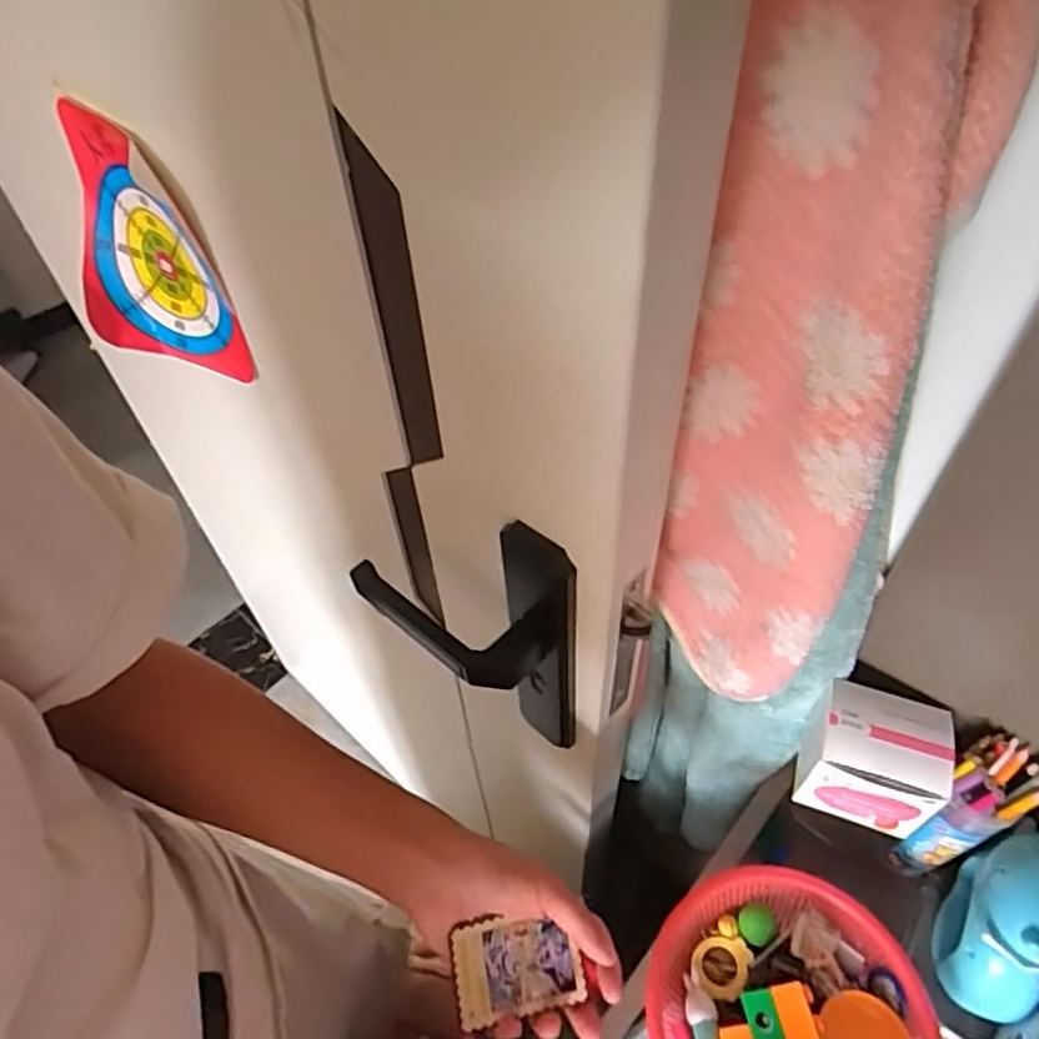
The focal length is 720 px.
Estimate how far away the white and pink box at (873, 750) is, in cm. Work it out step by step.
Opposite edges: (804, 738), (952, 787)
Actual span ≈ 11.1 cm
Span in pixels = √((952 − 804)² + (787 − 738)²) = 156 px
Distance from the camera = focal length × actual span / span in pixels = 720 × 11.1 / 156 = 51.2 cm
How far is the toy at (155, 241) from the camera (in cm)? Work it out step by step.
Opposite edges: (65, 95), (187, 363)
Actual span ≈ 20.6 cm
Span in pixels = √((187 − 65)² + (363 − 95)²) = 294 px
Distance from the camera = focal length × actual span / span in pixels = 720 × 20.6 / 294 = 50.4 cm
